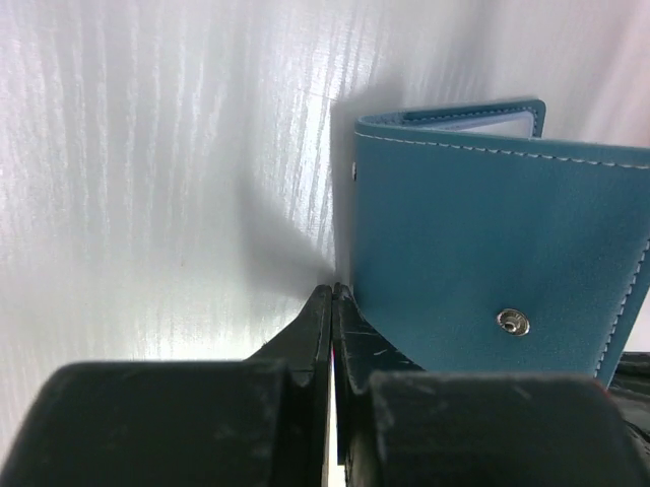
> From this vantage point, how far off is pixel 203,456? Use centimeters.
3.0cm
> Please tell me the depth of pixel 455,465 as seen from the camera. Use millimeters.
29mm
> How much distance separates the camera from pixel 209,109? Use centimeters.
10.6cm
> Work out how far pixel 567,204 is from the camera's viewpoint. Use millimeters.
90mm
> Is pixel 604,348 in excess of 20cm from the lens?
no
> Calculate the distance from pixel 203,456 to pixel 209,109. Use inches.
3.7in
